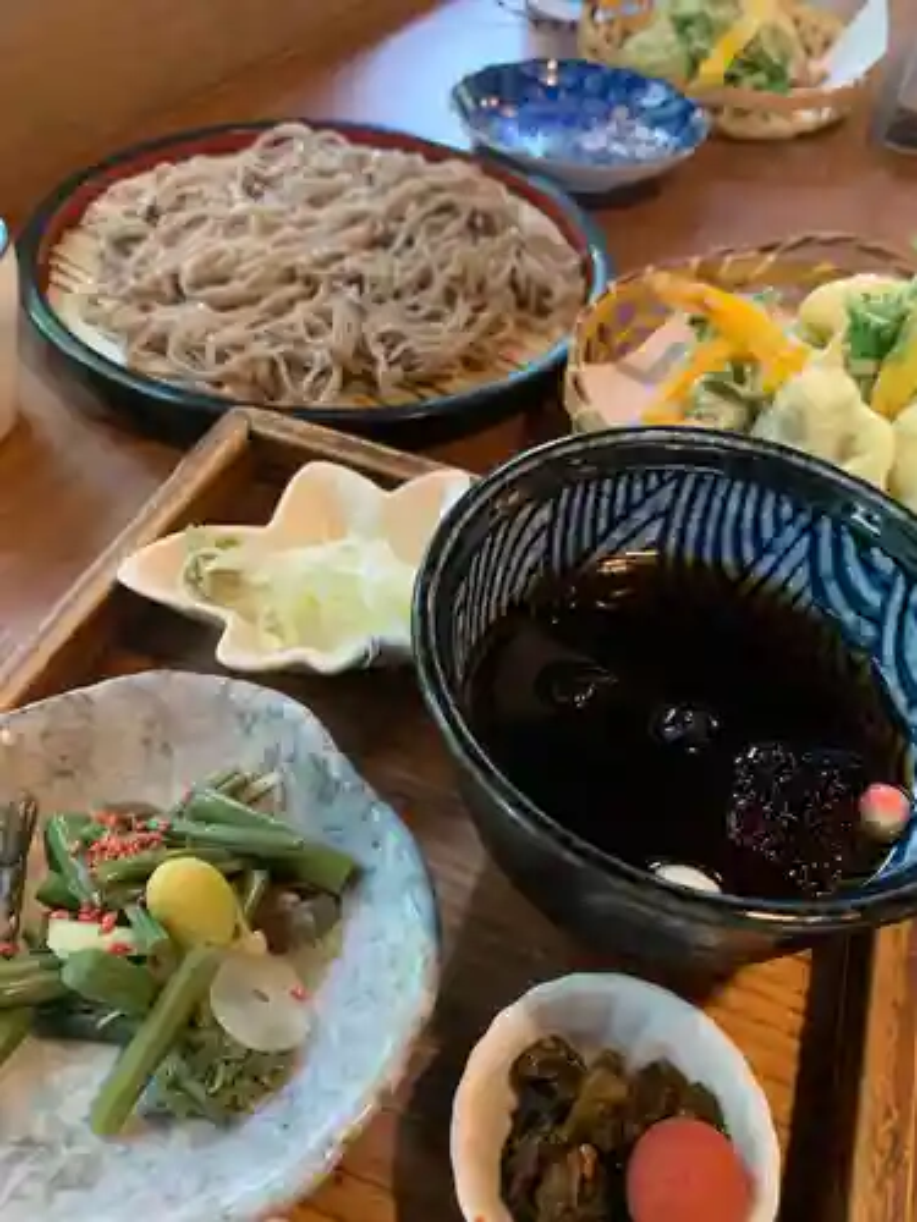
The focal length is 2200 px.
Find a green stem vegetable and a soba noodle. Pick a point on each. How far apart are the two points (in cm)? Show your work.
Green stem vegetable: pixel (152, 1042), depth ≈ 55.3 cm
Soba noodle: pixel (324, 274), depth ≈ 81.7 cm
Difference across the image ≈ 23.5 cm
Depth difference = 81.7 - 55.3 = 26.4 cm
Total distance = √(difference across the image² + depth difference²) = √(23.5² + 26.4²) = 35.3 cm
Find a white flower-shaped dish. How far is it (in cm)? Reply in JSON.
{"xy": [304, 526], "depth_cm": 68.4}
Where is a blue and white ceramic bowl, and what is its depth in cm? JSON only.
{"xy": [580, 120], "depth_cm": 96.4}
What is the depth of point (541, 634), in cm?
61.0
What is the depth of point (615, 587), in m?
0.62
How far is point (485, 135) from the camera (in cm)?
93.1
